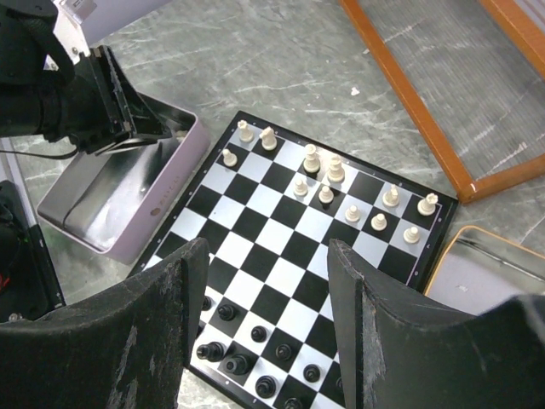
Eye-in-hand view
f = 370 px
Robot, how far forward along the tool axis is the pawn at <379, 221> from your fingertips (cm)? 14.8
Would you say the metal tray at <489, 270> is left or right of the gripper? right
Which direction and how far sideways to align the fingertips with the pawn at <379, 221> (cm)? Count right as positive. 10.5
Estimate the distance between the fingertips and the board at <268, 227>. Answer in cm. 25.7
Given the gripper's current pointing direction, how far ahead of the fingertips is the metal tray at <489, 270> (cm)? 10.7
